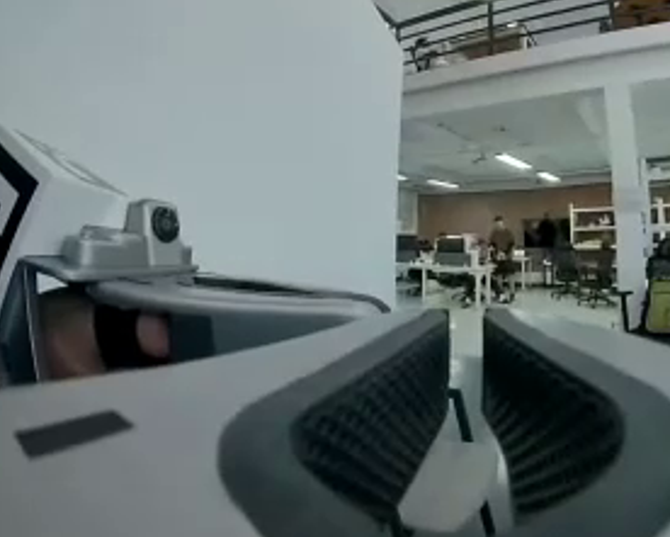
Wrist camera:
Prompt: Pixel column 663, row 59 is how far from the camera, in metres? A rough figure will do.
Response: Around 1.72 m

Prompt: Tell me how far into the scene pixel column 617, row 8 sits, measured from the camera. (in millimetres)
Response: Around 2065 mm

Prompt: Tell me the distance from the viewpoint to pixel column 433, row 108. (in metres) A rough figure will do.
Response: Around 3.48 m

